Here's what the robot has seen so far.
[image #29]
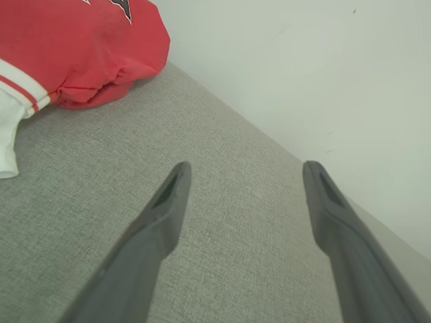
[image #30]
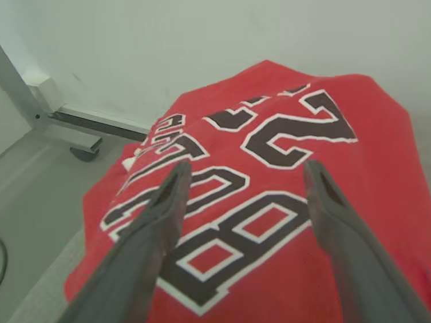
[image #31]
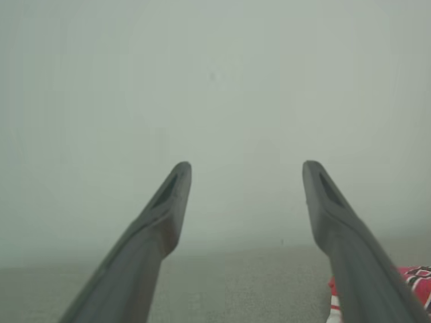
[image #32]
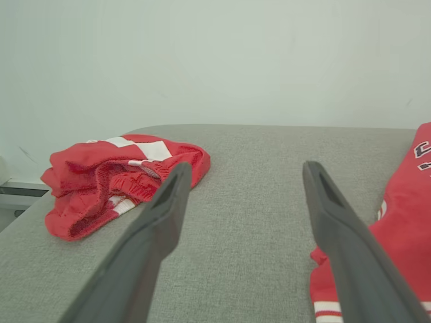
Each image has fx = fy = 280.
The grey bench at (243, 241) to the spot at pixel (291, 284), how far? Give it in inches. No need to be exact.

2 inches

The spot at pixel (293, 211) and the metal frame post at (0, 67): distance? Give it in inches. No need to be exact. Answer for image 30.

29 inches

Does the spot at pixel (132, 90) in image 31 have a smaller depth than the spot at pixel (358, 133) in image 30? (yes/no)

no

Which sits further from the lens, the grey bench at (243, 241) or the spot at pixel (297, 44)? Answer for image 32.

the spot at pixel (297, 44)

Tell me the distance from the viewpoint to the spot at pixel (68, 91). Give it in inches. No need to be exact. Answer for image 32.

30 inches

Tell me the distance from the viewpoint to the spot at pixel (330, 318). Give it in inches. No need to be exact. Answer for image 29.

10 inches

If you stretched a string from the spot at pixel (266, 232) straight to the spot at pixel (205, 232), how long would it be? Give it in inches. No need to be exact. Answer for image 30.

1 inch

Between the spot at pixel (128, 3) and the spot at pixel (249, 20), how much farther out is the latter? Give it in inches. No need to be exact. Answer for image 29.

9 inches

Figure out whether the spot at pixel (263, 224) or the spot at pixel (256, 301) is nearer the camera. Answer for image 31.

the spot at pixel (256, 301)

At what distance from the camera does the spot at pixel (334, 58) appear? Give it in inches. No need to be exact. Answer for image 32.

23 inches

